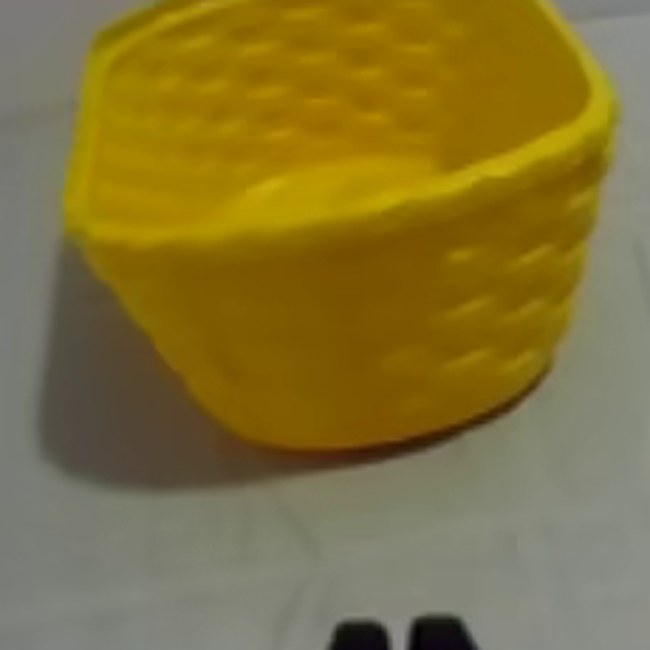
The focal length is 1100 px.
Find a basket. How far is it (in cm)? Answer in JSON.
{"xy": [337, 162], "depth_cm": 53.4}
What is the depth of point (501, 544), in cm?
37.2
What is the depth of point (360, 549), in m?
0.379
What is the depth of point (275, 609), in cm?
36.4
